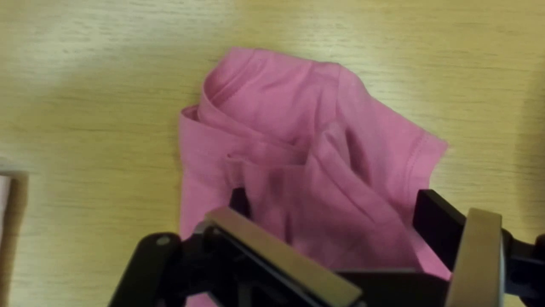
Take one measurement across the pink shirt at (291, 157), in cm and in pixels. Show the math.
Real size ≈ 14.8 cm
Opposite edges: (179, 136), (428, 184)
Size in pixels = √((428 − 179)² + (184 − 136)²) = 254 px
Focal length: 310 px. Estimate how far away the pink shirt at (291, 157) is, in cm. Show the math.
Distance from the camera = focal length × real size ÷ size in pixels = 310 × 14.8 ÷ 254 = 18.1 cm
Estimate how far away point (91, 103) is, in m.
0.185
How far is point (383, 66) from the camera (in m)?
0.199
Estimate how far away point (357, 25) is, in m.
0.198
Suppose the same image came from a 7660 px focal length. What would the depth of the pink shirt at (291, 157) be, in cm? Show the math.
Distance from the camera = focal length × real size ÷ size in pixels = 7660 × 14.8 ÷ 254 = 446.3 cm
